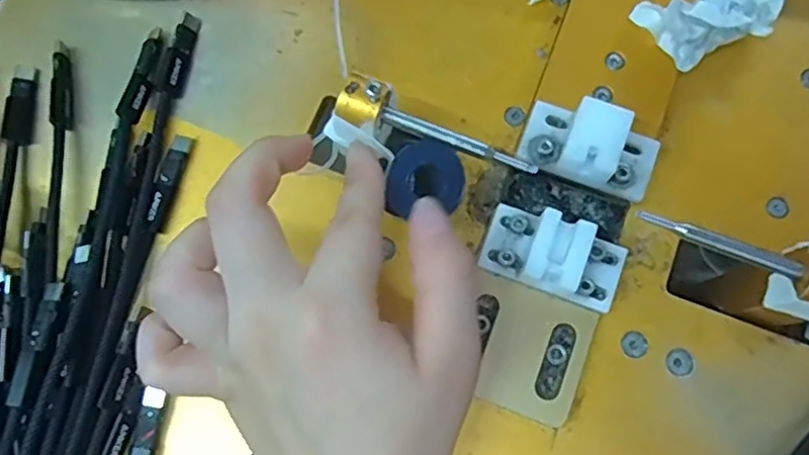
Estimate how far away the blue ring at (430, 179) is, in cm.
23.3
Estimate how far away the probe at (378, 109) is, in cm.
22.5
